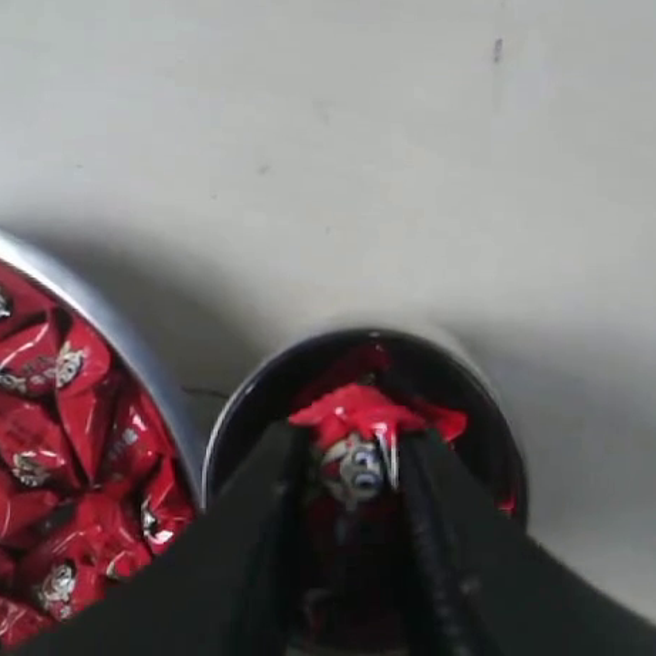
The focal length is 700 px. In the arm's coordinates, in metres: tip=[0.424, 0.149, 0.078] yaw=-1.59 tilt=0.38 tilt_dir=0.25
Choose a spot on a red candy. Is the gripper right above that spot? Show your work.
Red candy: pixel (168, 514)
Spot straight below the gripper: (352, 470)
Error right in the image: about -0.058 m
Error up in the image: about -0.033 m
Image right, in the arm's axes = (cos(yaw), sin(yaw)) = (cos(-1.59), sin(-1.59)) = (-0.019, -1.000)
Image up, in the arm's axes = (-sin(yaw), cos(yaw)) = (1.000, -0.019)
Move = error right * image right + error up * image up = -0.058 * (-0.019, -1.000) + (-0.033) * (1.000, -0.019) = (-0.032, 0.059) m
Target = tip + move = (0.424, 0.149) + (-0.032, 0.059) = (0.392, 0.208) m
Distance to move = sqrt((-0.032)^2 + 0.059^2) = 0.067 m
Lined up (within 0.02 m)? 0.067 >= 0.02, so no
